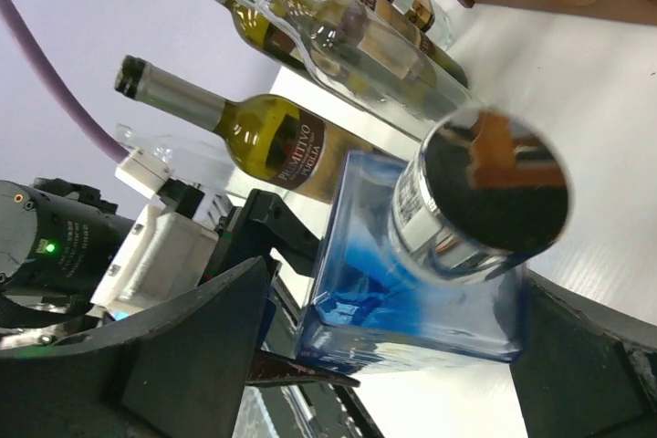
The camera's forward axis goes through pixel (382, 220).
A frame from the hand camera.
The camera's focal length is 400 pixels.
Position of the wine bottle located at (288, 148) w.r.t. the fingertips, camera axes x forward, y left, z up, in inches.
(6.8, 2.9, 3.0)
